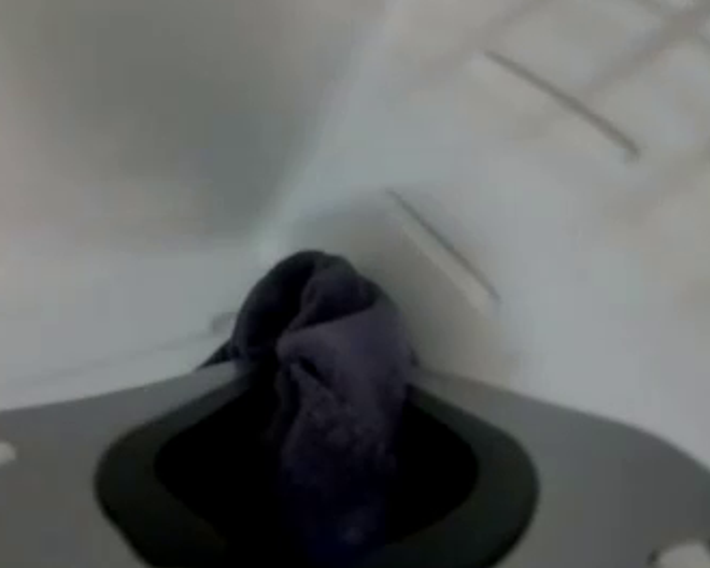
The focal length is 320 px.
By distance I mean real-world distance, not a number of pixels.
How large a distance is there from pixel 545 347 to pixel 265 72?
0.130 meters

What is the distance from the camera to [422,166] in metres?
0.104

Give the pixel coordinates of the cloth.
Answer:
[323,390]

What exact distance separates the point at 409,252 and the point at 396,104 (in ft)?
0.177

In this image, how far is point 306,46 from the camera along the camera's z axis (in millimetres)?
96

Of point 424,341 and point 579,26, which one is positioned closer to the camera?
point 579,26

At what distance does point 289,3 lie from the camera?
0.262 ft

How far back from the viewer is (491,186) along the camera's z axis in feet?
0.297

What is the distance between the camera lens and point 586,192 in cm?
7.6

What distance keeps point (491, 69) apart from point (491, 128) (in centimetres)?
1.9

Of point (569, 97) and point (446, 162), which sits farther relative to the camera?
point (446, 162)

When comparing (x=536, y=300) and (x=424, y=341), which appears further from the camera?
(x=424, y=341)

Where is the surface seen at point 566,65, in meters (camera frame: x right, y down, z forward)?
(0.061, -0.056, 0.069)

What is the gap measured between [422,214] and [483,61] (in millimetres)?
54

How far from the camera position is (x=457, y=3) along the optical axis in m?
0.081

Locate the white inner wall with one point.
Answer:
(57, 31)

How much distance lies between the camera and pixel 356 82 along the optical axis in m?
0.112

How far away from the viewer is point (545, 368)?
0.303ft

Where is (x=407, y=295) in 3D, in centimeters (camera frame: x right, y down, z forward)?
(1.9, 0.4, 12.0)
